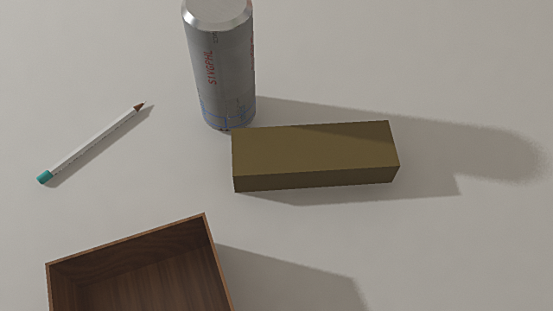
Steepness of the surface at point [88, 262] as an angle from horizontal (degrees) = 90
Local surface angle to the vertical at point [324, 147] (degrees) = 90
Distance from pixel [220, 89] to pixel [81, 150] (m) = 0.147
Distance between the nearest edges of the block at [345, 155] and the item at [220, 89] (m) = 0.015
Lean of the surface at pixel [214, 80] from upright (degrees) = 0
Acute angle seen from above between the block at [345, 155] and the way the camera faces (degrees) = 83
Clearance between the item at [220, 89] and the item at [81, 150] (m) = 0.057
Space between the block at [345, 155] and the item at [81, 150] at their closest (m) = 0.102
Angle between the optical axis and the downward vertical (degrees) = 32
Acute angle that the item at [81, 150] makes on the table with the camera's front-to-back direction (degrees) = 39
